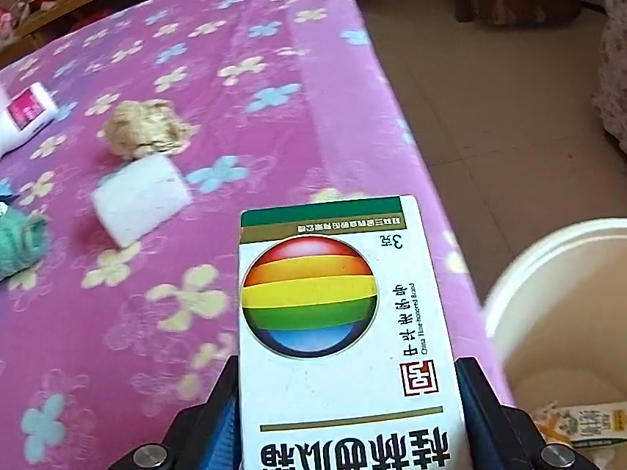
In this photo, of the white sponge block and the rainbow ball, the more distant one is the white sponge block.
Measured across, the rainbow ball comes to 3.3 centimetres.
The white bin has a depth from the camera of 38.1 centimetres.
